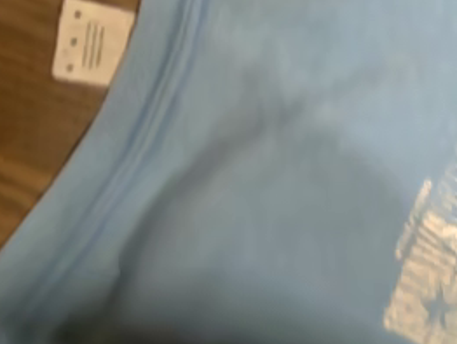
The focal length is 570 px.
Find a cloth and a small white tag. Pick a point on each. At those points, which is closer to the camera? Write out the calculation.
Cloth: pixel (416, 192), depth ≈ 23.2 cm
Small white tag: pixel (95, 23), depth ≈ 19.0 cm
Compare the depths: 19.0 < 23.2
Closer: small white tag
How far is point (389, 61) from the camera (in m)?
0.222
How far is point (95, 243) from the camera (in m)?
0.199
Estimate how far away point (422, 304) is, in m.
0.240
